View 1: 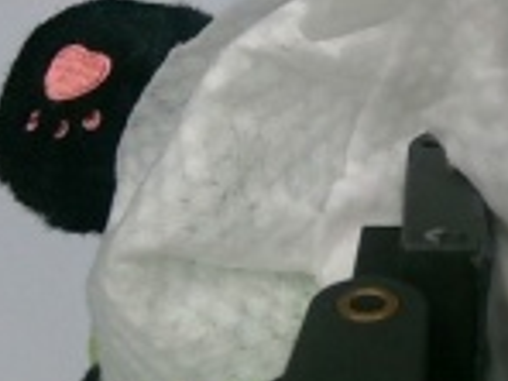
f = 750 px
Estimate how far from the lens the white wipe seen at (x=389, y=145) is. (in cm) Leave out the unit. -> 9.2
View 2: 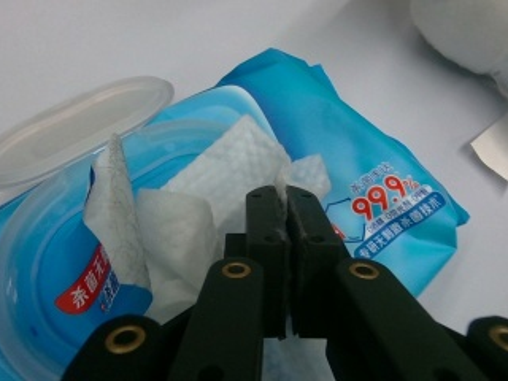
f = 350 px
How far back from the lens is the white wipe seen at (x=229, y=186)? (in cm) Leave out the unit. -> 10.2
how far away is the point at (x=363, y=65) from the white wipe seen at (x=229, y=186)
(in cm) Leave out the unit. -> 17.0
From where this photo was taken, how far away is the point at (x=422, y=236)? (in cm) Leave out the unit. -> 12.0
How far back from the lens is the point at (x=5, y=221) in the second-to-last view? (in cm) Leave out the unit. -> 23.9
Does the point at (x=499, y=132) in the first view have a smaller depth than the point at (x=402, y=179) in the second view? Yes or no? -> Yes.
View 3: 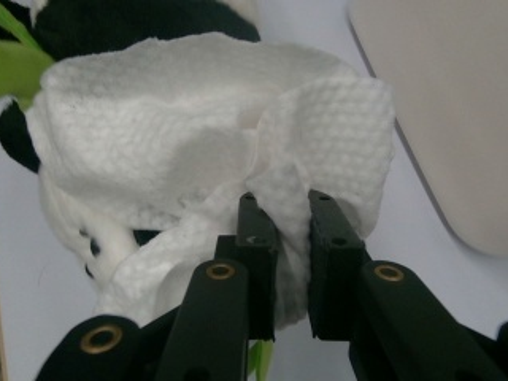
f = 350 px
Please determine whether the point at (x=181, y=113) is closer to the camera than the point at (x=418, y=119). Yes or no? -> Yes.
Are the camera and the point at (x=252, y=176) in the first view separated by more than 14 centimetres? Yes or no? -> No.
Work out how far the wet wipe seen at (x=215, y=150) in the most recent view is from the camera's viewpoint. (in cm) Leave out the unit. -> 10.6
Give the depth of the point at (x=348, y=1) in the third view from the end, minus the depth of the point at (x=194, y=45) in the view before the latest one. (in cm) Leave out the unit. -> -14.6
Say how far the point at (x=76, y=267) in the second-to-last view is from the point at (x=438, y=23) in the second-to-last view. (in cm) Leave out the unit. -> 23.1
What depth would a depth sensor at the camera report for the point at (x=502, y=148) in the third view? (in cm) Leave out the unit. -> 20.2
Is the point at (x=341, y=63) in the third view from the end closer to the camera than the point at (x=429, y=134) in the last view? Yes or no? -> Yes.
